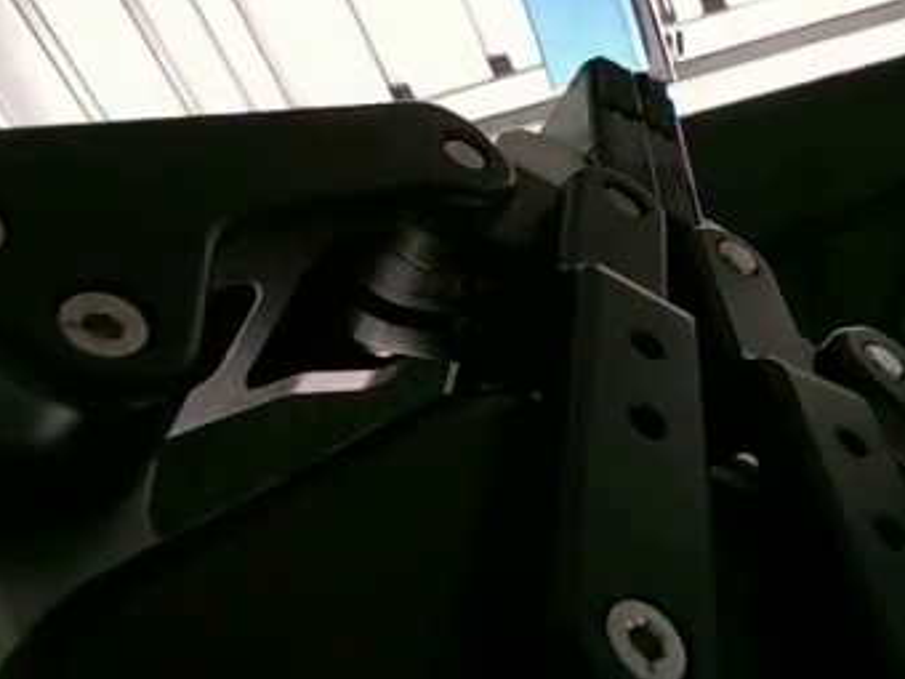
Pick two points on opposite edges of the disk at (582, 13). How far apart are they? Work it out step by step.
Physical span ~ 2.0 cm
Edge pixels: (533, 26), (631, 1)
Apparent span = sqrt((631 - 533)**2 + (26 - 1)**2) = 101 px
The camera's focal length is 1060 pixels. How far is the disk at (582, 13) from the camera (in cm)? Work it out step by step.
Depth = focal length * physical span / apparent span = 1060 * 2.0 / 101 = 21.0 cm
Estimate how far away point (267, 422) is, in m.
0.096
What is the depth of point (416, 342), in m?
0.111
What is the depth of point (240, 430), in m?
0.093
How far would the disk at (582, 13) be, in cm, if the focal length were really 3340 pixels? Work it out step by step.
Depth = focal length * physical span / apparent span = 3340 * 2.0 / 101 = 66.1 cm
